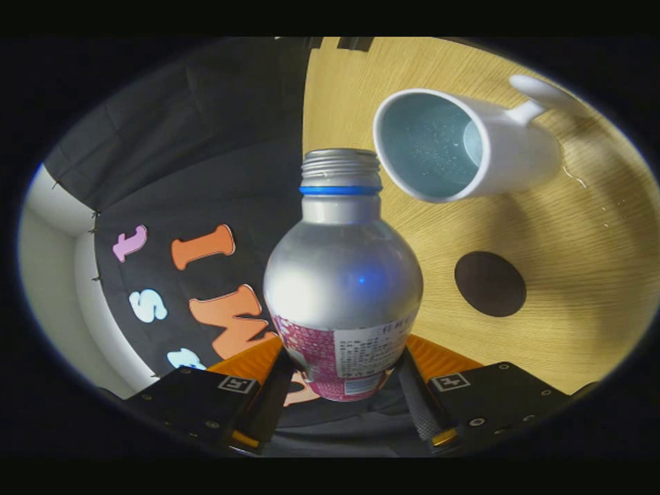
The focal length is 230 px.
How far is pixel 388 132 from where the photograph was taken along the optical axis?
95mm

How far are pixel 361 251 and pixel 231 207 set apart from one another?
63.6cm

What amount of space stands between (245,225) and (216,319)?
34.1 centimetres

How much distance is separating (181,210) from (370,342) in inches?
28.28

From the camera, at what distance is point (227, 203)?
614 millimetres

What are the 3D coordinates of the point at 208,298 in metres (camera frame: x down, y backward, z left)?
(0.173, -0.595, 0.368)

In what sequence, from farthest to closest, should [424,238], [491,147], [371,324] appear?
[424,238]
[371,324]
[491,147]

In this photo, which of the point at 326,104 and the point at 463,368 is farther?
the point at 326,104

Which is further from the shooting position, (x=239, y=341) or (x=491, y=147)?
(x=239, y=341)

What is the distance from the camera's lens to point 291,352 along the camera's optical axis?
9.9 cm

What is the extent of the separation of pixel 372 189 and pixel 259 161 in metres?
0.664

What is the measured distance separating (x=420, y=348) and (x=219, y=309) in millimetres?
644

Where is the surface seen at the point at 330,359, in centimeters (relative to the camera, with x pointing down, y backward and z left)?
(5.5, -8.6, 0.0)

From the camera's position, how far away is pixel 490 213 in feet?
0.436

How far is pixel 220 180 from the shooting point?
0.607 meters

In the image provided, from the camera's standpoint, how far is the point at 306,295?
7.5cm

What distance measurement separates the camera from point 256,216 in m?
0.632

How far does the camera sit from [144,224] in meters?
0.558

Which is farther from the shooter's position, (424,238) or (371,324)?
(424,238)

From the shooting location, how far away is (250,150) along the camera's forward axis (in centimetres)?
62.4

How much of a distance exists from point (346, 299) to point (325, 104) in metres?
0.378

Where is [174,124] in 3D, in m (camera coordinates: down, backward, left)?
(-0.407, -0.424, 0.441)

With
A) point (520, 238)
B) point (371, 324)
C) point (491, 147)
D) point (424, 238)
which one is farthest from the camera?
point (424, 238)
